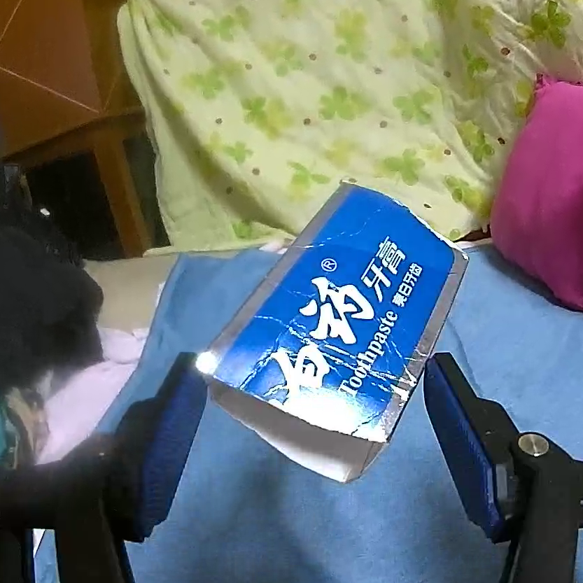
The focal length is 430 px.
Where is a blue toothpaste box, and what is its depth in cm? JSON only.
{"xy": [321, 358], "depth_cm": 11.1}
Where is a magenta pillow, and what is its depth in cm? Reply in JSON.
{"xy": [558, 213], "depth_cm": 56.5}
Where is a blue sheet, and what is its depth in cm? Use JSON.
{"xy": [275, 570], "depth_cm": 30.3}
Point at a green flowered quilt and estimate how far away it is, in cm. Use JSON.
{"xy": [368, 24], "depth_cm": 100.6}
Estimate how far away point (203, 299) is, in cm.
78.0
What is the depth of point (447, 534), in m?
0.299
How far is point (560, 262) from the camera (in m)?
0.572
